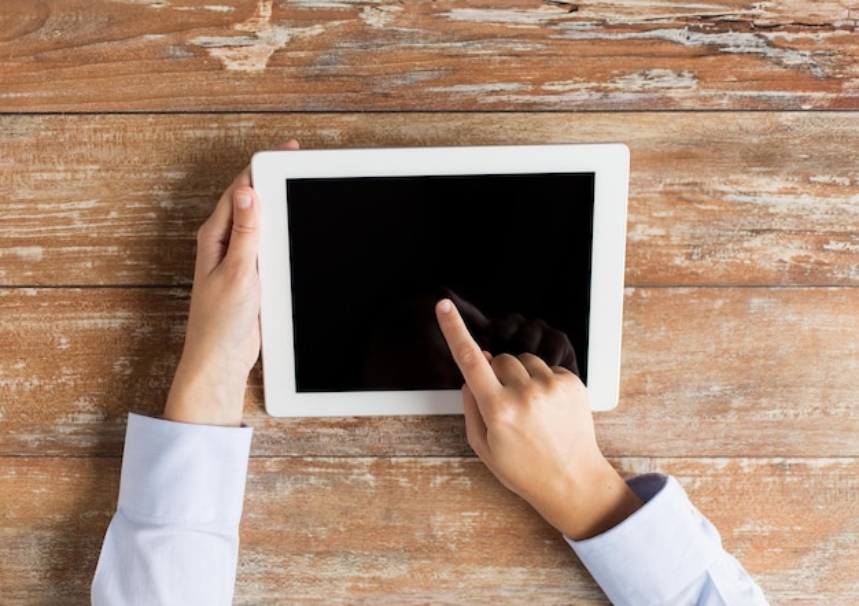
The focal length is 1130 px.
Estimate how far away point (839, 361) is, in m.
0.790
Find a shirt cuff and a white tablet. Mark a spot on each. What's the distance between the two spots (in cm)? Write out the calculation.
Shirt cuff: pixel (184, 472), depth ≈ 75.0 cm
White tablet: pixel (432, 251), depth ≈ 74.5 cm
Gap in the image plane ≈ 22.0 cm
Depth gap = 75.0 - 74.5 = 0.5 cm
Straight-line distance = √(gap in the image plane² + depth gap²) = √(22.0² + 0.5²) = 22.0 cm
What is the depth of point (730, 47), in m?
0.762
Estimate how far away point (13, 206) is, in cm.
77.6
